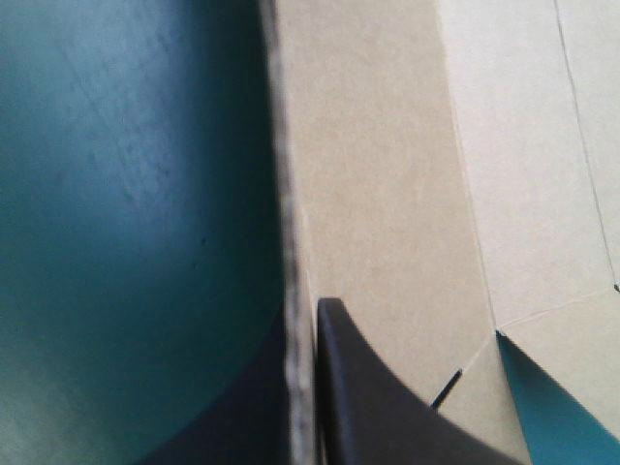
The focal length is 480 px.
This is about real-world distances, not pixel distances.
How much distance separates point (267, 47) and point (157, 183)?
0.344 feet

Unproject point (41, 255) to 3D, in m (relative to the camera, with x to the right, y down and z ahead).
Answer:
(-0.135, 0.024, 0.246)

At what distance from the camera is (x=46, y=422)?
0.24 metres

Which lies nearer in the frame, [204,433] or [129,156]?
[204,433]

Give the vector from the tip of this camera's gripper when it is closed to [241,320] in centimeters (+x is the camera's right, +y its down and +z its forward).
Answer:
(-3.8, 3.1, 15.0)

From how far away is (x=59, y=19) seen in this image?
0.833ft

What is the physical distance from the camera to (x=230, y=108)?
0.28m

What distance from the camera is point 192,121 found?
0.27 metres

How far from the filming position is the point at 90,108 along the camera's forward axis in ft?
0.84

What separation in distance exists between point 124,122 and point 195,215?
0.205ft

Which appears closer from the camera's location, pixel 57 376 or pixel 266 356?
pixel 266 356

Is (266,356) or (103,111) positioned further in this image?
(103,111)

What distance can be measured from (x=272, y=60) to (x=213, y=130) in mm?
57

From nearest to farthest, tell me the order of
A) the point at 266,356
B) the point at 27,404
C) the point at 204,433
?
the point at 204,433, the point at 266,356, the point at 27,404

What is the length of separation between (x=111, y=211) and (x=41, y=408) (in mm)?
104

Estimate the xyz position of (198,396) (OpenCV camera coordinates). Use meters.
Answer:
(-0.059, 0.102, 0.262)

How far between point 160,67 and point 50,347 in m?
0.16

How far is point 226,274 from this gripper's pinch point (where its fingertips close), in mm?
157

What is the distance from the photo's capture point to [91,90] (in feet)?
0.84

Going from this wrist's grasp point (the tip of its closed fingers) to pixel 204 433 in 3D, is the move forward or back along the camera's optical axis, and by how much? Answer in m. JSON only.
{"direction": "back", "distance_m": 0.054}

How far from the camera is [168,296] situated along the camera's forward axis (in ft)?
0.86

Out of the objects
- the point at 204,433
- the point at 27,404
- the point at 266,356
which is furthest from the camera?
the point at 27,404

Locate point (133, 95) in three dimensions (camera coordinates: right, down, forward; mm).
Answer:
(-94, -62, 262)

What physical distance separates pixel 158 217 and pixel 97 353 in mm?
76

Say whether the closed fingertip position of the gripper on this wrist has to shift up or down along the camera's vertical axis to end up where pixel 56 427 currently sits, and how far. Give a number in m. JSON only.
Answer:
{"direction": "down", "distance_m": 0.079}

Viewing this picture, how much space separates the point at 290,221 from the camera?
0.28 metres

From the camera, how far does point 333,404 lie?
78 millimetres
